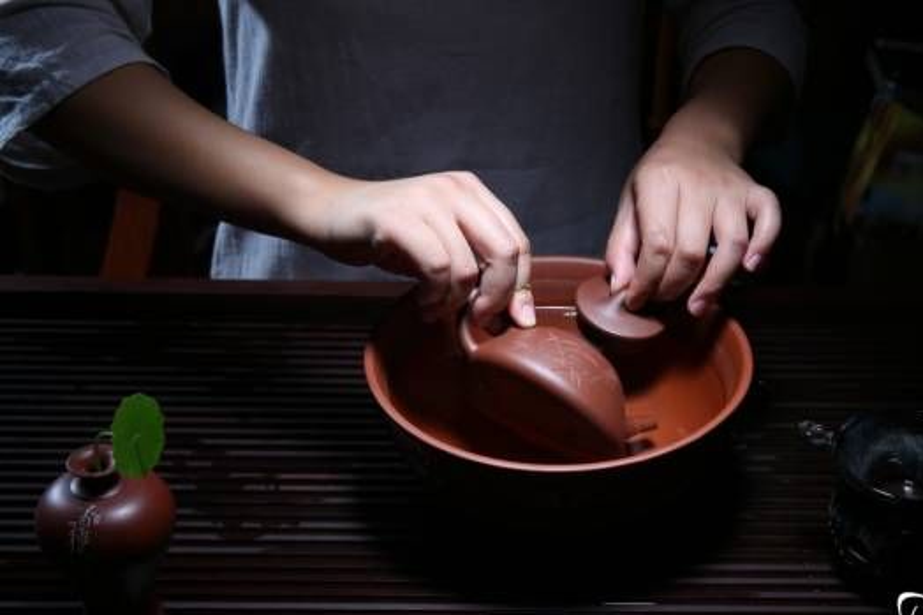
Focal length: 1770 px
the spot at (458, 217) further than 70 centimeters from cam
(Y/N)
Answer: Y
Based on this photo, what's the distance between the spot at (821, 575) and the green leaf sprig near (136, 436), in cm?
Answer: 37.0 centimeters
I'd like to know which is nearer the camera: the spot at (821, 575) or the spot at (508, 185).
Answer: the spot at (821, 575)
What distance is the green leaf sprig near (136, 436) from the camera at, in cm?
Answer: 89.8 centimeters
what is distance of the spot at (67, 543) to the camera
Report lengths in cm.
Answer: 88.5 centimeters
